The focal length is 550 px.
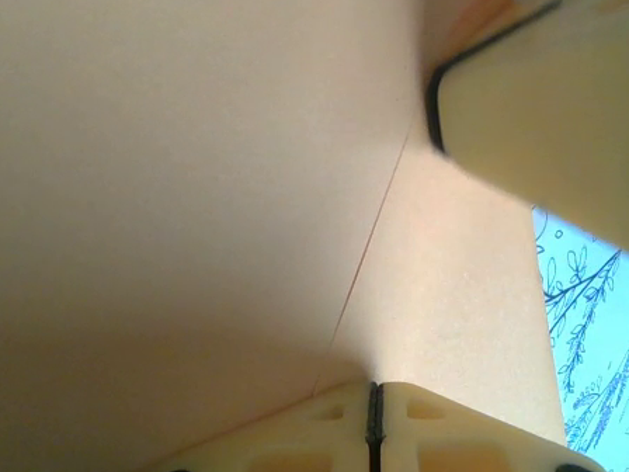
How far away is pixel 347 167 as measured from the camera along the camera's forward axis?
78mm

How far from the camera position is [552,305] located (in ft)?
0.424

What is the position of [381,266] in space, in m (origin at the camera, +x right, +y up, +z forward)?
(0.011, -0.005, 0.088)

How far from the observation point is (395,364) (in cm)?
9.7

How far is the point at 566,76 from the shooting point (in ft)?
0.202

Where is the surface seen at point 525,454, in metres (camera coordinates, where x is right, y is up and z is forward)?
(0.025, -0.026, 0.064)

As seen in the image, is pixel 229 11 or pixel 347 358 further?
pixel 347 358

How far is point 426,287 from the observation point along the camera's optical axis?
9.7 cm

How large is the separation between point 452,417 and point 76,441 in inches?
1.85

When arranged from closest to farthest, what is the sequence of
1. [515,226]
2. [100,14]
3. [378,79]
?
[100,14]
[378,79]
[515,226]

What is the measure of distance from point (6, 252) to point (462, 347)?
0.083m

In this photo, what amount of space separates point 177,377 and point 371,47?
5.1 centimetres

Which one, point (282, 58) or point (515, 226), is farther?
point (515, 226)

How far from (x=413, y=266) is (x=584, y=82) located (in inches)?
1.68

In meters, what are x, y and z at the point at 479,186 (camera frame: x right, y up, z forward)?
(0.031, 0.009, 0.099)

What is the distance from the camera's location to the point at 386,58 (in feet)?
0.253

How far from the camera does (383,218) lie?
86 mm

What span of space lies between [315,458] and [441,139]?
5.2 centimetres

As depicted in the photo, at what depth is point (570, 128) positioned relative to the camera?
0.064 metres

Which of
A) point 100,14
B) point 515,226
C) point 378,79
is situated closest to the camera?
point 100,14

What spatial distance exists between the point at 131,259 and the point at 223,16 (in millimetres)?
29

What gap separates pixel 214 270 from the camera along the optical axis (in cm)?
7.0
